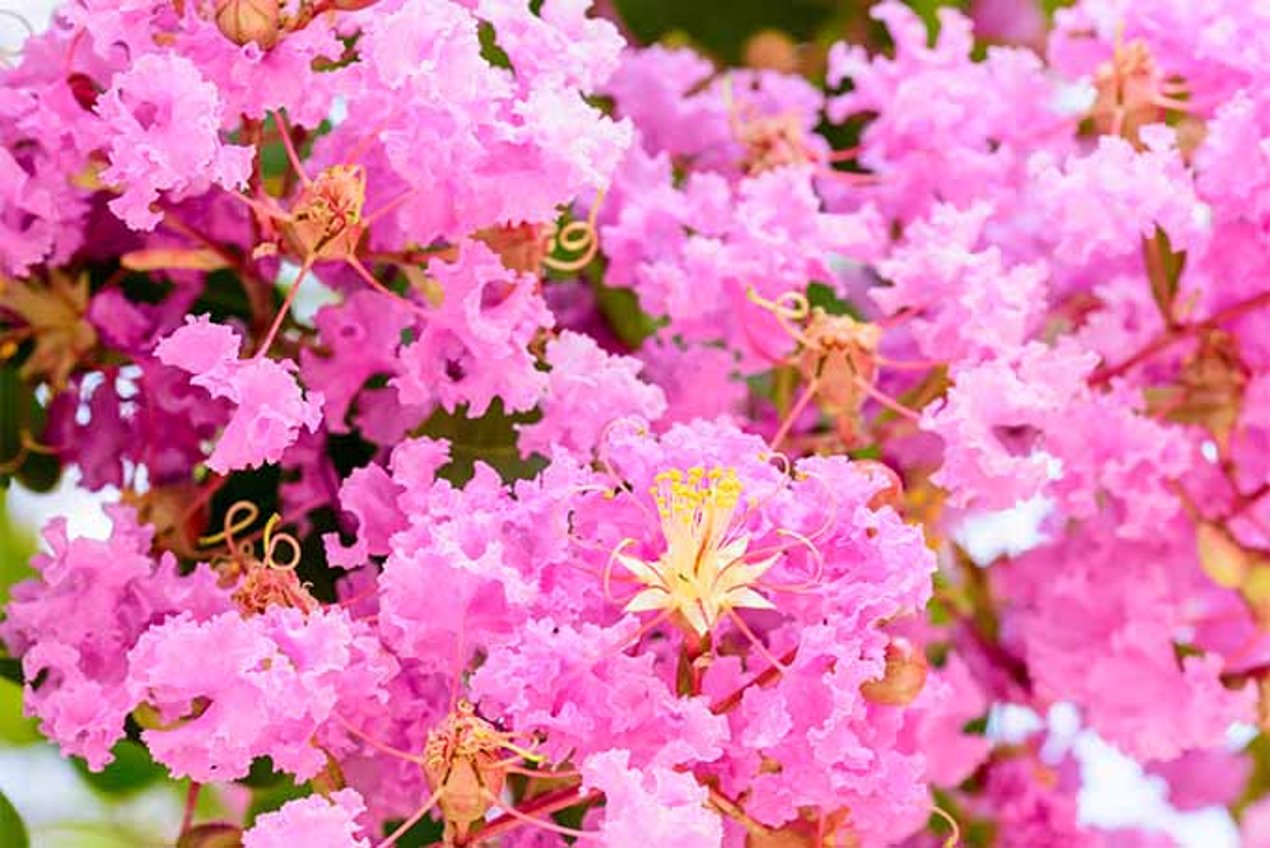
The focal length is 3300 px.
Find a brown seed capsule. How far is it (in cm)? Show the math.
Location: (329, 215)
Opposite edges: (305, 256), (355, 165)
Apparent span = √((355 - 305)² + (256 - 165)²) = 104 px
True span ≈ 1.3 cm
Depth = focal length · true span / apparent span = 3300 · 1.3 / 104 = 41.2 cm
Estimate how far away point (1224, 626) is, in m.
0.48
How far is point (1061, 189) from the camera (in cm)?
44.2
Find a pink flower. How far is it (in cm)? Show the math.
Location: (251, 688)
Opposite edges: (135, 701), (389, 658)
Apparent span = √((389 - 135)² + (701 - 658)²) = 258 px
True span ≈ 2.9 cm
Depth = focal length · true span / apparent span = 3300 · 2.9 / 258 = 37.1 cm
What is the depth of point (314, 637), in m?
0.38
